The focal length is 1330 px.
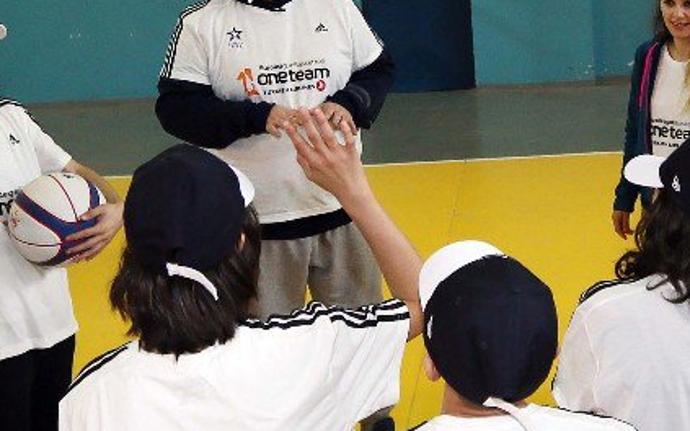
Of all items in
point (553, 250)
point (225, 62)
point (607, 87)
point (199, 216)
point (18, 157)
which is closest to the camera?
point (199, 216)

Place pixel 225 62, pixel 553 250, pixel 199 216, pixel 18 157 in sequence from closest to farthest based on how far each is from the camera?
pixel 199 216
pixel 18 157
pixel 225 62
pixel 553 250

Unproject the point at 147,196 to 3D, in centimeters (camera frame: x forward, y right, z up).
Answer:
(252, -36, 3)

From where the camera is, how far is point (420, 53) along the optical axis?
1559cm

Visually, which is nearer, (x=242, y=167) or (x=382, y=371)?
(x=382, y=371)

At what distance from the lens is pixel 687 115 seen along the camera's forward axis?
506cm

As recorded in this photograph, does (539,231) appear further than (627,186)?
Yes

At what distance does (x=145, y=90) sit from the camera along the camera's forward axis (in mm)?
16156

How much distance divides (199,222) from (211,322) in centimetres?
19

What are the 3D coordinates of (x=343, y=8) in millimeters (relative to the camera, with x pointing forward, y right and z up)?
(5262, -2, 806)

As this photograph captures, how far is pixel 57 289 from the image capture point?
4.42 metres

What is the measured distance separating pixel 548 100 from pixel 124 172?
479 cm

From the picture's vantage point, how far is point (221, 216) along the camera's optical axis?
253 centimetres

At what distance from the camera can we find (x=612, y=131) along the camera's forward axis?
38.9 feet

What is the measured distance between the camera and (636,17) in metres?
15.0

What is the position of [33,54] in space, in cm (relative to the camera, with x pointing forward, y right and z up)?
(1622, -363, 188)

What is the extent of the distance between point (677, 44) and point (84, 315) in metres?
3.99

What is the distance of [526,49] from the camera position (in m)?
15.0

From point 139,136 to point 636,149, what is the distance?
8.99 metres

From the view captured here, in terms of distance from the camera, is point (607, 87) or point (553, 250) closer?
point (553, 250)

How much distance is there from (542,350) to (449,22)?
1365 cm

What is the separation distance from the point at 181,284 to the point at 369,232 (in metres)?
0.54

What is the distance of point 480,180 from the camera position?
1013cm
